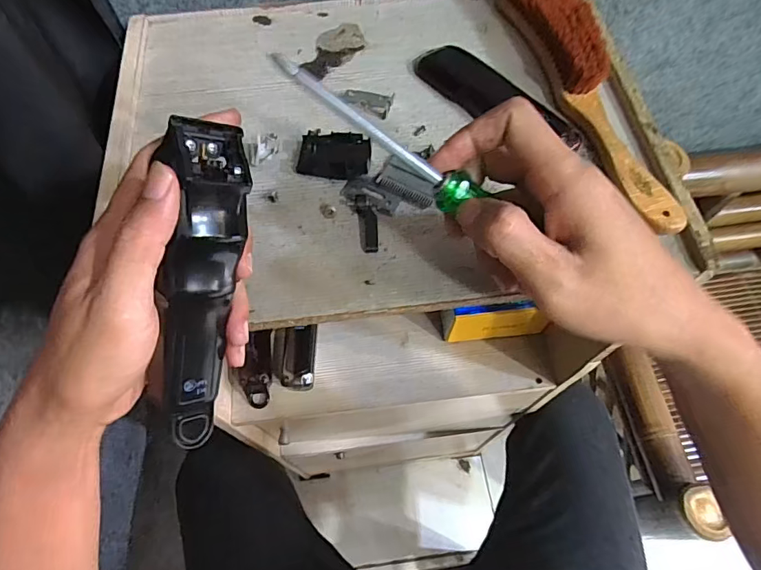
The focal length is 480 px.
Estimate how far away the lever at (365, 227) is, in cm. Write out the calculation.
Edge pixels: (360, 194), (374, 252)
Actual span ≈ 4.0 cm
Span in pixels = √((374 − 360)² + (252 − 194)²) = 60 px
Depth = focal length × actual span ÷ span in pixels = 480 × 4.0 ÷ 60 = 32.0 cm
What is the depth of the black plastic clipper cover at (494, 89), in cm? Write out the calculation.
Edge pixels: (429, 50), (573, 150)
Actual span ≈ 13.3 cm
Span in pixels = √((573 − 429)² + (150 − 50)²) = 175 px
Depth = focal length × actual span ÷ span in pixels = 480 × 13.3 ÷ 175 = 36.5 cm
